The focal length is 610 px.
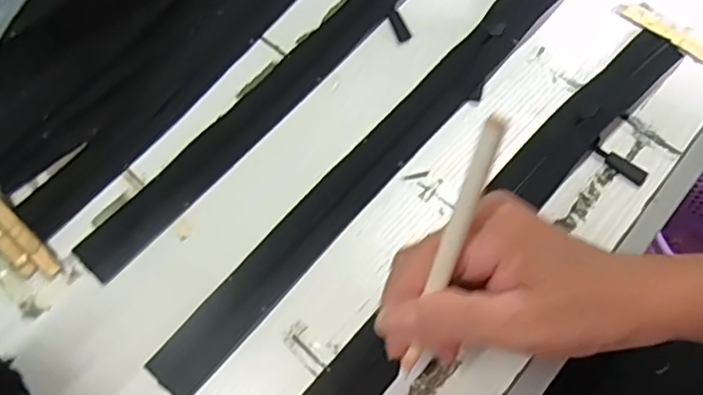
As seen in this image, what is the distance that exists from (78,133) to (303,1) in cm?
17.1

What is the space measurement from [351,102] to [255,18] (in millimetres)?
91

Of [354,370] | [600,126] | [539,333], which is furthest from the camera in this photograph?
[600,126]

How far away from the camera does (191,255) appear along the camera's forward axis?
34.7 cm

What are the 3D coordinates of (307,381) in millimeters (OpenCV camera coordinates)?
(-23, 95, 315)

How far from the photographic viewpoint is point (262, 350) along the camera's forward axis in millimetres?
323

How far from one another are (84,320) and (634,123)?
33.7 centimetres

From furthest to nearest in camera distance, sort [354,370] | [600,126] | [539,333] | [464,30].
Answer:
[464,30] → [600,126] → [354,370] → [539,333]

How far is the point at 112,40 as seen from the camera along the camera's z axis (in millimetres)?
398

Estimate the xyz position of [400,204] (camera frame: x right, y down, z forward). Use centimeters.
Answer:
(2.9, 0.4, 35.5)

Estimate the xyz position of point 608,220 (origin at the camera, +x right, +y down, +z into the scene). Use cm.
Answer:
(14.3, 1.3, 34.0)

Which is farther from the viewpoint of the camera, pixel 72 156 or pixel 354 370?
pixel 72 156

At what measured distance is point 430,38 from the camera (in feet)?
1.308

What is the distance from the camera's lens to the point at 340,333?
0.326 meters

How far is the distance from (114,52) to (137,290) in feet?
0.528

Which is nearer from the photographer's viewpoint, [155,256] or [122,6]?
[155,256]

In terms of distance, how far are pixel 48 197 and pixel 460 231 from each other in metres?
0.257

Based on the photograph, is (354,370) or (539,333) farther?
(354,370)

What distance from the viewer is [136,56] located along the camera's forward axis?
402 mm

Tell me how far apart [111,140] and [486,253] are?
0.254 m

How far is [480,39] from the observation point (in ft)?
1.281

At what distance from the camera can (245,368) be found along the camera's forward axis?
31.9 cm

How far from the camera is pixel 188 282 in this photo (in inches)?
13.44
